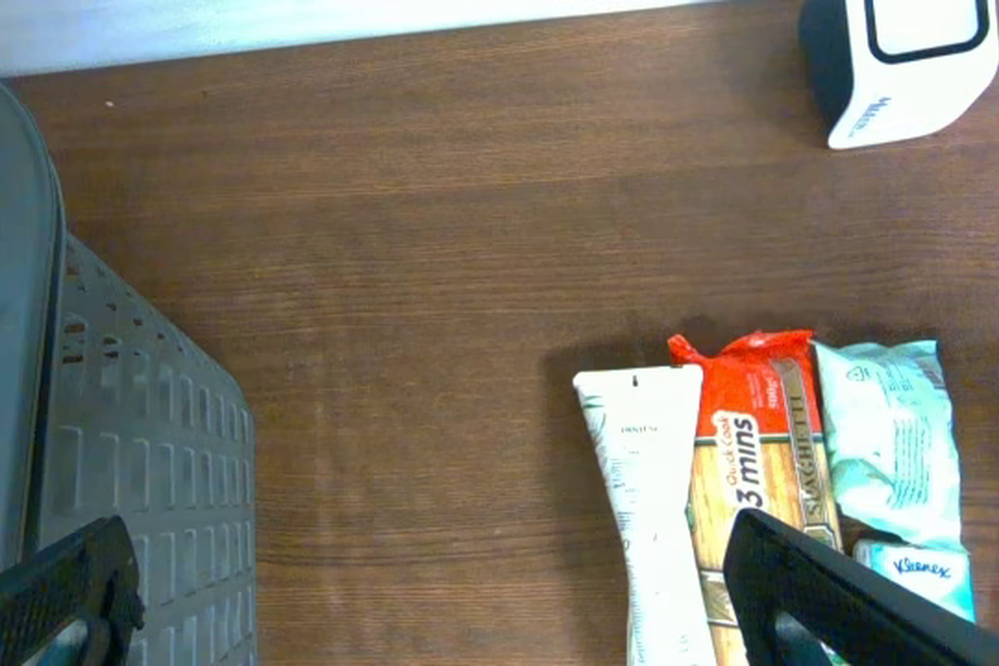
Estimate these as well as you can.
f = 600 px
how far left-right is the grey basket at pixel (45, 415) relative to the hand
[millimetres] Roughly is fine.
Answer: left 98
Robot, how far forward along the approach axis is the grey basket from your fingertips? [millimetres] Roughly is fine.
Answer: 55
